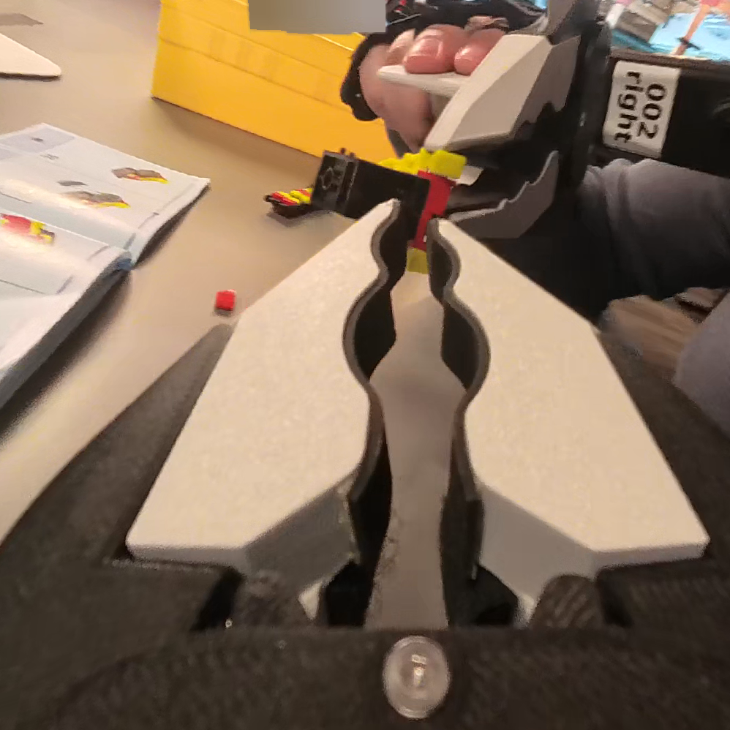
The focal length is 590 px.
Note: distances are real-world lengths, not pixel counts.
Operator: Now find how far point (103, 167) is from point (66, 508). Tell me briefly.
Robot: The distance separating point (66, 508) and point (103, 167) is roughly 323 mm.
Operator: How far away does point (495, 396) sit from the point where this was shot? Tell me briefly.
Robot: The distance from the camera to point (495, 396) is 84 mm.
Operator: Is point (666, 585) more distant from the camera than 29 mm? True or false?
Robot: True
Operator: How far into the scene is point (595, 496), counting from the camera? Answer in a sentence.
Robot: In this image, the depth of point (595, 496) is roughly 71 mm.
Operator: which one is more distant point (359, 546) or point (103, 167)
Answer in a sentence.
Robot: Of the pair point (359, 546) and point (103, 167), the one farther out is point (103, 167).
Operator: Report the point-to-point distance between point (359, 546) and point (495, 396). Answer in a sentence.
Robot: The real-world distance between point (359, 546) and point (495, 396) is approximately 27 mm.
Operator: What is the true 3D distance from point (666, 585) to point (595, 496)? Answer in a sentence.
Robot: A string stretched from point (666, 585) to point (595, 496) would measure 12 mm.
